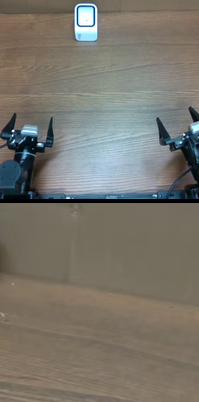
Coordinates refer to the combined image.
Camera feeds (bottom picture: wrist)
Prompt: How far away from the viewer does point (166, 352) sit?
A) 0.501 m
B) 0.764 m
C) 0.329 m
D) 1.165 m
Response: A) 0.501 m

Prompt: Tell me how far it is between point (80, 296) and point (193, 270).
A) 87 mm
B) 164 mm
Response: B) 164 mm

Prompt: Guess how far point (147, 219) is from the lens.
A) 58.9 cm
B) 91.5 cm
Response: A) 58.9 cm

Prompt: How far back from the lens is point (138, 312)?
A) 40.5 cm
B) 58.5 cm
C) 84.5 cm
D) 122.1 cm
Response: B) 58.5 cm

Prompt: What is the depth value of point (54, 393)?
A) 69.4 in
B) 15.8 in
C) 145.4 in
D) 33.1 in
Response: B) 15.8 in

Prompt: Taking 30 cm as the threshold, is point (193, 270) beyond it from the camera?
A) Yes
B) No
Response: A) Yes

